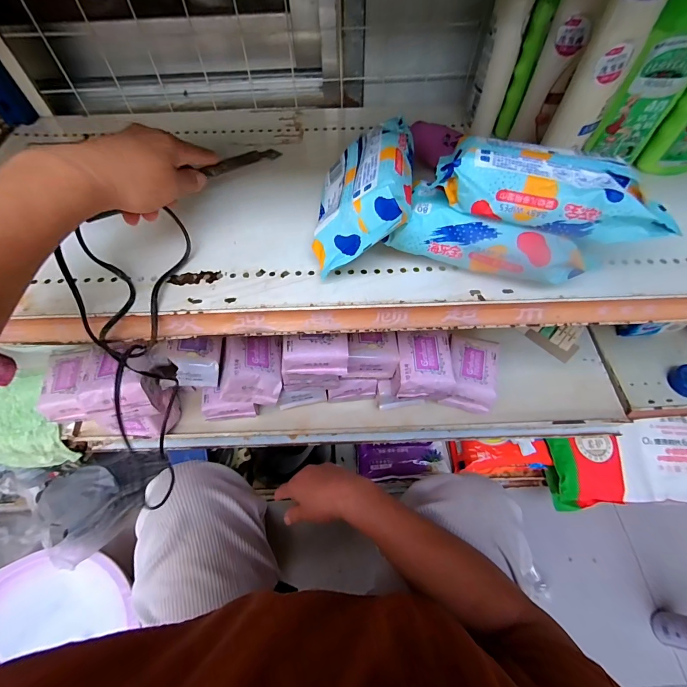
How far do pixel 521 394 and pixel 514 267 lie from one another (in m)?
0.394

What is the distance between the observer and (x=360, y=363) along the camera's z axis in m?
0.478

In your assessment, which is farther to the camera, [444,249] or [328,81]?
[328,81]

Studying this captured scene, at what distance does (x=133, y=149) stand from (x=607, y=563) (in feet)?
3.881

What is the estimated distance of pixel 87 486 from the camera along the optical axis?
2.219 ft

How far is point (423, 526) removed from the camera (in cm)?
38.5

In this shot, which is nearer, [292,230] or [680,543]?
[292,230]

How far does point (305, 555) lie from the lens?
838 millimetres

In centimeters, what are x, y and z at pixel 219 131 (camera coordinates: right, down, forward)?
(-16.8, -28.8, 47.3)

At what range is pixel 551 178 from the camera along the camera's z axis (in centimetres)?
26.6

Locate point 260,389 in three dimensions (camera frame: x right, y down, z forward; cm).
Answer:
(-11.6, 6.4, 48.7)

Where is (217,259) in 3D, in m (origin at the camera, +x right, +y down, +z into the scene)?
(-0.124, -0.083, 0.344)

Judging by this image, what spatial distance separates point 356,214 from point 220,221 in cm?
16.9

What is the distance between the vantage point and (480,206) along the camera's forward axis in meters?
0.279

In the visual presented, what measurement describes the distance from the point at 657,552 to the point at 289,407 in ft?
4.338

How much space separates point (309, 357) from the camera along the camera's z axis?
1.336 ft

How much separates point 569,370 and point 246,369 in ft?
1.812

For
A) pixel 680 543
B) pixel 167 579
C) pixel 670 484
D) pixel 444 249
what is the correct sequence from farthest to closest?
pixel 680 543
pixel 670 484
pixel 167 579
pixel 444 249

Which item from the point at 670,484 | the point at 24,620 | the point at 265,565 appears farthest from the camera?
the point at 670,484

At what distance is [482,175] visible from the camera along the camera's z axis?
27.4 centimetres

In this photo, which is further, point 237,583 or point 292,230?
point 237,583

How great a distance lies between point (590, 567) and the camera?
0.832 meters

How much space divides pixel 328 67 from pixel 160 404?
20.92 inches
